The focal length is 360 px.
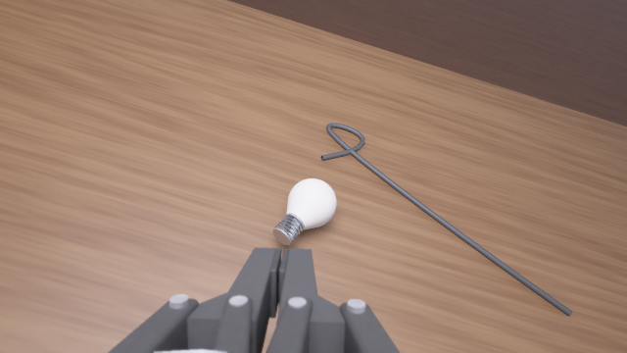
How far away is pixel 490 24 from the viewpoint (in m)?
2.384

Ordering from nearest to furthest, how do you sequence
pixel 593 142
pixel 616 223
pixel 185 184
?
1. pixel 185 184
2. pixel 616 223
3. pixel 593 142

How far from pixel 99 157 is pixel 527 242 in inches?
14.74

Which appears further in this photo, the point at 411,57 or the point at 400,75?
the point at 411,57

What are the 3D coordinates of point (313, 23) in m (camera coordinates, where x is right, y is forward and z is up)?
(-0.003, 1.941, 0.830)

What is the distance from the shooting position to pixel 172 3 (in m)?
0.431

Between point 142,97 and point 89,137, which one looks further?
point 142,97

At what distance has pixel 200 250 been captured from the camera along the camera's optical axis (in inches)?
10.16

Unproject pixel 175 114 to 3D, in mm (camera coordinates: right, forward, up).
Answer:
(-126, 329, 57)

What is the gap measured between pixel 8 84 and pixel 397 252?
36.1cm

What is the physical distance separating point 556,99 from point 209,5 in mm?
2152

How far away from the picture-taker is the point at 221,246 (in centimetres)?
26.3

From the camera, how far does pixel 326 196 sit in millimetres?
265

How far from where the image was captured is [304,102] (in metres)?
0.374

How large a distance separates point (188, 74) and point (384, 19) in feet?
6.646

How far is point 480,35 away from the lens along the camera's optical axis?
2.255 m

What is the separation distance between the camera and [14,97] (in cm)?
30.3
